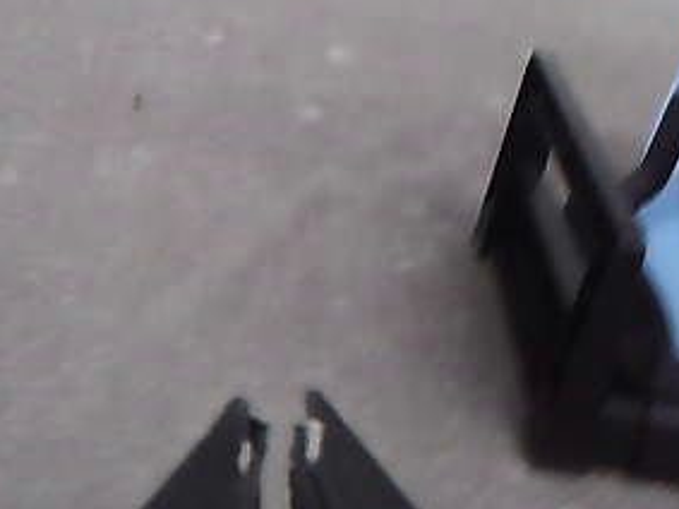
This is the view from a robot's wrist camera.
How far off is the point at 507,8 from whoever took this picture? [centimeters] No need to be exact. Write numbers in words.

Sixty-five centimetres

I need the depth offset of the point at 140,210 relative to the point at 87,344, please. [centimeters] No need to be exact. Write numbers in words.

Seven centimetres

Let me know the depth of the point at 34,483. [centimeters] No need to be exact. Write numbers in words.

Twenty-eight centimetres

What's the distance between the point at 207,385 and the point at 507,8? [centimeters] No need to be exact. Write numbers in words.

Forty centimetres

